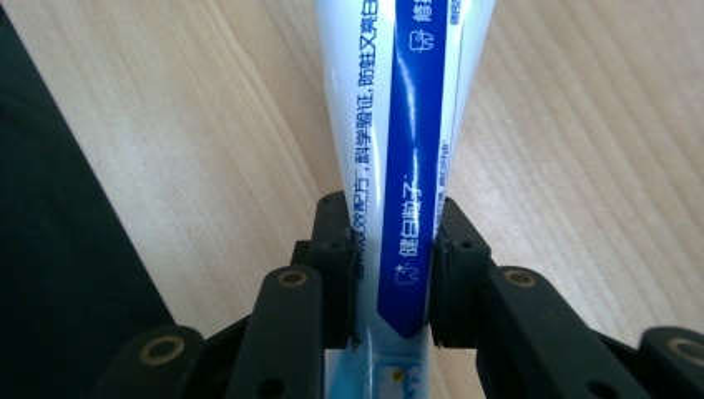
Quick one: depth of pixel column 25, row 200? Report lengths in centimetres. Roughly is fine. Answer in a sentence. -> It's about 17 centimeters away.
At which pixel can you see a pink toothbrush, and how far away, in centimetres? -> This image doesn't seem to have a pink toothbrush in it.
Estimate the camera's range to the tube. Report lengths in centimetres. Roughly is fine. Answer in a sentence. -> I'd estimate 8 centimeters.
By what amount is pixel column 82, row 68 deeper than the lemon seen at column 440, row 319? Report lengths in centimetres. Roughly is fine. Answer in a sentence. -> There isn't a lemon in this view.
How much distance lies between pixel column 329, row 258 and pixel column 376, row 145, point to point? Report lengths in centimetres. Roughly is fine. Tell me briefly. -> About 3 centimeters.
